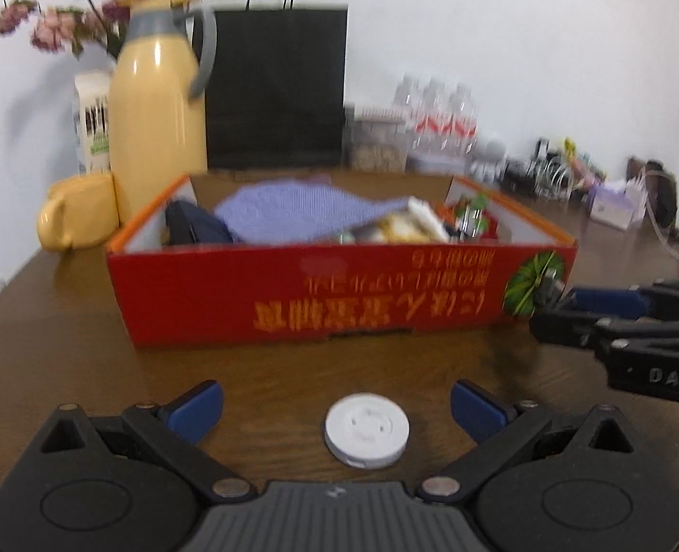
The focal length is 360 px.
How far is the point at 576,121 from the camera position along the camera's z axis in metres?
0.79

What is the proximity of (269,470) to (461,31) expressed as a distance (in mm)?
861

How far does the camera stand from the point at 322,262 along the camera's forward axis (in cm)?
20.0

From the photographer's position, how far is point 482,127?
0.76 metres

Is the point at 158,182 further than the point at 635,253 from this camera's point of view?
No

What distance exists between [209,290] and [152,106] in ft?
1.02

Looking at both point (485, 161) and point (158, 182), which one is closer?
point (158, 182)

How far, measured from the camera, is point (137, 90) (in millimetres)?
344

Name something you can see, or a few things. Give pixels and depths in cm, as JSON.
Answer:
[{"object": "white round disc", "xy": [366, 428], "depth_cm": 16.0}, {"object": "red cardboard box", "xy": [340, 299], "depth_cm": 21.6}]

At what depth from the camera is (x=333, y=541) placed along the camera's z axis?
4.4cm

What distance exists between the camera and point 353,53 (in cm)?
62.1

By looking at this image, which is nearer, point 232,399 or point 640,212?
point 232,399

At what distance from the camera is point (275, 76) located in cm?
51.3

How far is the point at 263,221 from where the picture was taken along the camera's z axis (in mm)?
271

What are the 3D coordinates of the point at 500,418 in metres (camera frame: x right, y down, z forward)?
(0.049, 0.043, 0.095)

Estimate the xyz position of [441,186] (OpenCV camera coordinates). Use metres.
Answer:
(0.129, -0.114, 0.433)

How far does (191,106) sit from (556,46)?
0.92 metres

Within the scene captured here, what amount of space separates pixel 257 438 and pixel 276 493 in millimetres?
117
